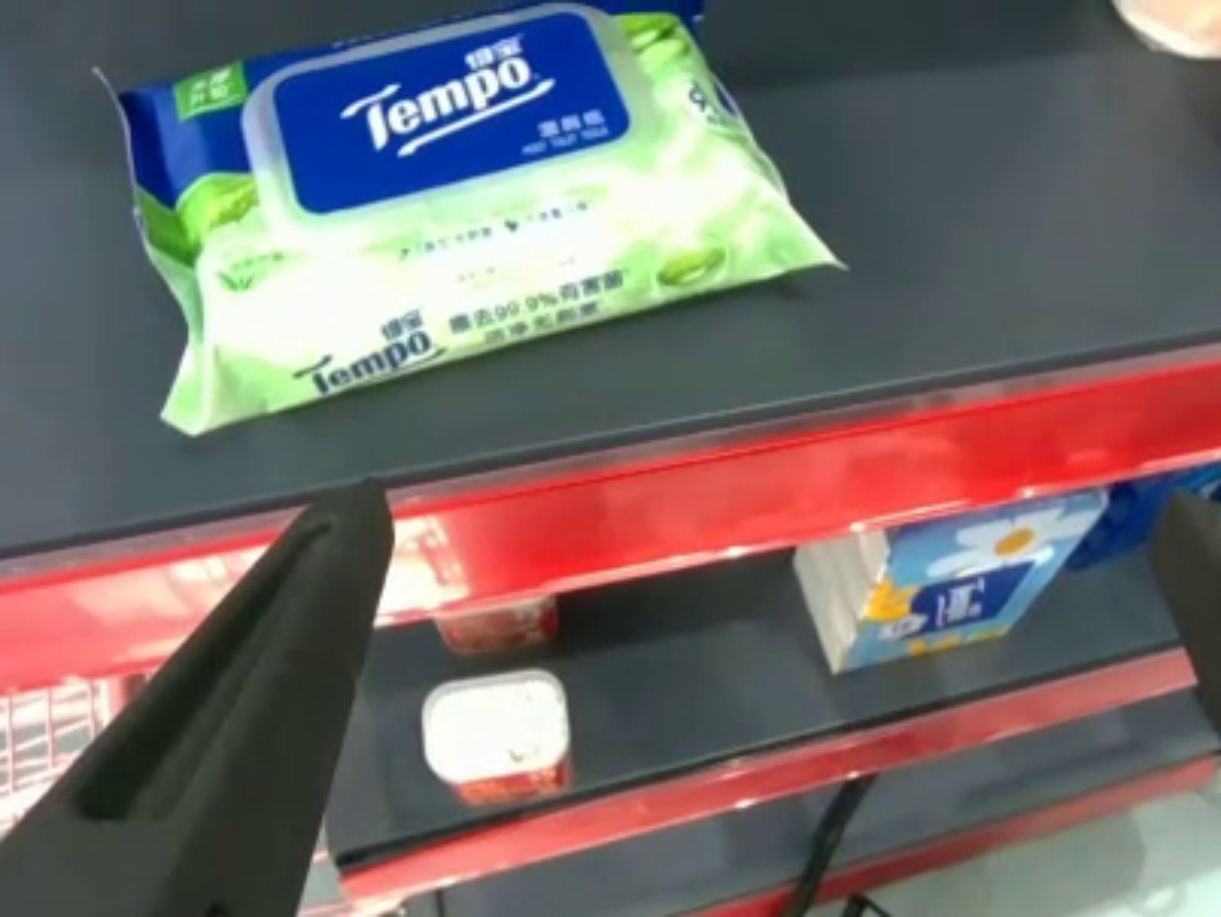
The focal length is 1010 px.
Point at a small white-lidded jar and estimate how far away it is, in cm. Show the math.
Location: (499, 715)
Opposite edges: (428, 750), (569, 728)
Span in the image = √((569 - 428)² + (750 - 728)²) = 143 px
Actual span ≈ 8.4 cm
Distance = focal length · actual span / span in the image = 1010 · 8.4 / 143 = 59.3 cm
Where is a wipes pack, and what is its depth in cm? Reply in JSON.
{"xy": [444, 192], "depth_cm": 27.8}
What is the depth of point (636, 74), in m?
0.299
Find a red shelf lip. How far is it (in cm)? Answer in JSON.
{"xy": [660, 505], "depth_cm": 31.1}
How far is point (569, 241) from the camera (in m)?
0.284
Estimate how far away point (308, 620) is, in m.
0.104
